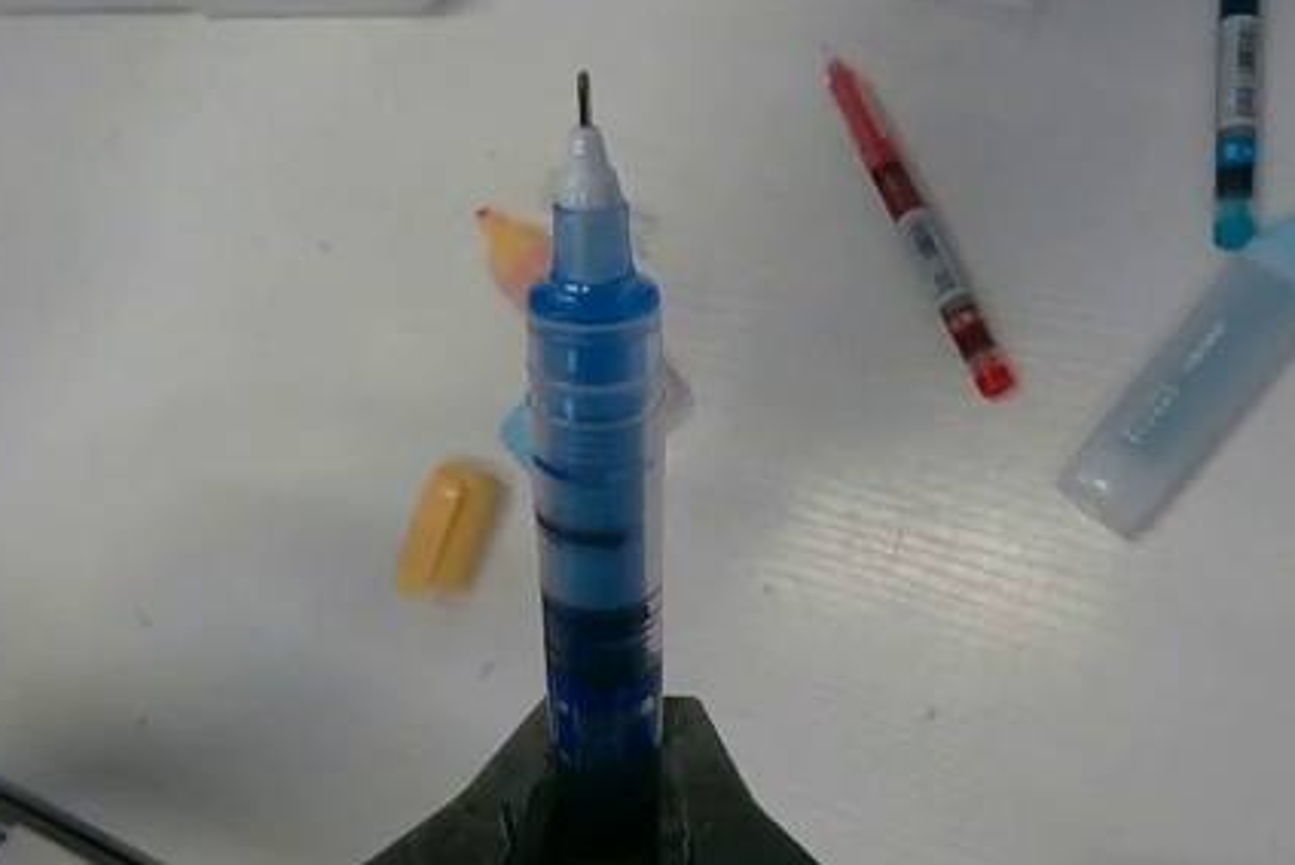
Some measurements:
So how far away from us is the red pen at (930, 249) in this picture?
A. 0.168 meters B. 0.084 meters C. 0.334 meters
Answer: C. 0.334 meters
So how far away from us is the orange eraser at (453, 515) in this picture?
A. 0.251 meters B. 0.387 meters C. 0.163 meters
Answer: B. 0.387 meters
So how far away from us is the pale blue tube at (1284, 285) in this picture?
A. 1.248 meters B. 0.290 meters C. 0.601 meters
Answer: B. 0.290 meters
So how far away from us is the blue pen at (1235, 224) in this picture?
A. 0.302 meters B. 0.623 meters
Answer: A. 0.302 meters
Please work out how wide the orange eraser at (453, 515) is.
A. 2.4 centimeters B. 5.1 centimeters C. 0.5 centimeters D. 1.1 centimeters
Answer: A. 2.4 centimeters
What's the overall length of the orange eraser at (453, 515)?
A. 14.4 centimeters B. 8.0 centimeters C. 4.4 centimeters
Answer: C. 4.4 centimeters
